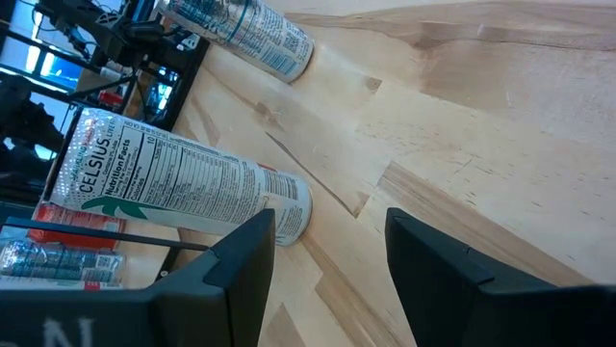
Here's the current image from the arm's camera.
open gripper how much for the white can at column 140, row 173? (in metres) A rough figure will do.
0.05 m.

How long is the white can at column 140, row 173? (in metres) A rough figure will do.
0.15 m.

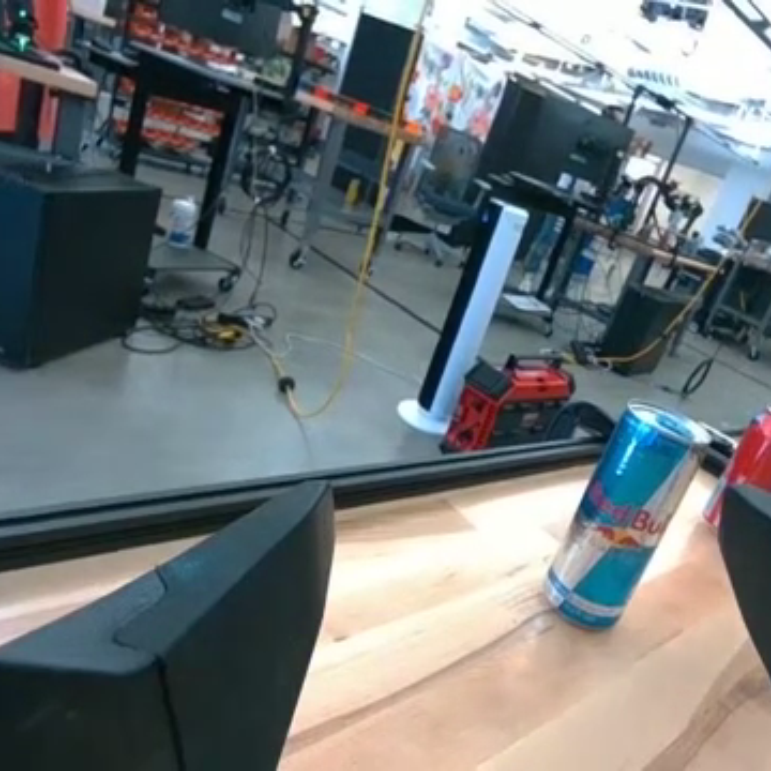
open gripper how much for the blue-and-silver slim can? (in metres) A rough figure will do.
0.05 m.

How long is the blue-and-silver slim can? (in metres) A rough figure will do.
0.14 m.

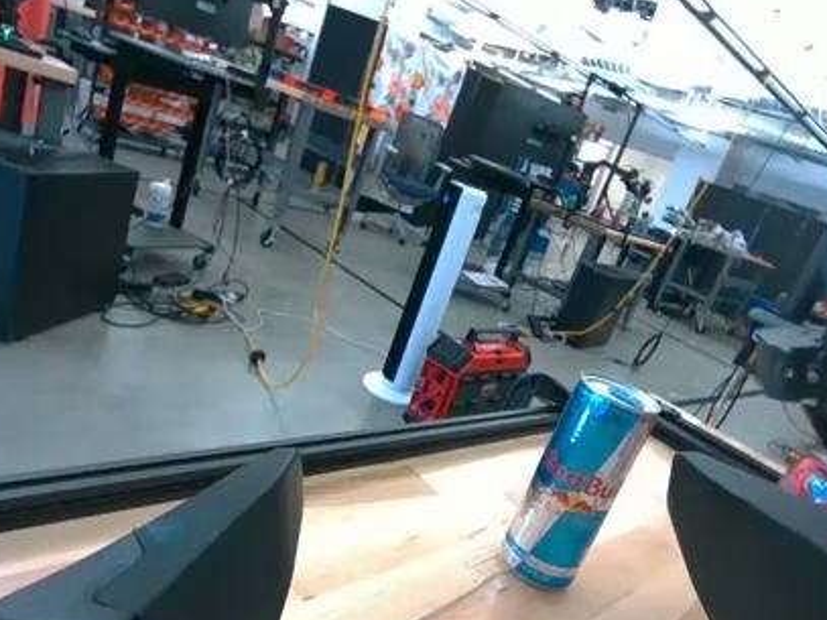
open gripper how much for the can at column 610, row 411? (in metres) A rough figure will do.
0.05 m.

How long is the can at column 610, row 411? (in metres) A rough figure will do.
0.14 m.

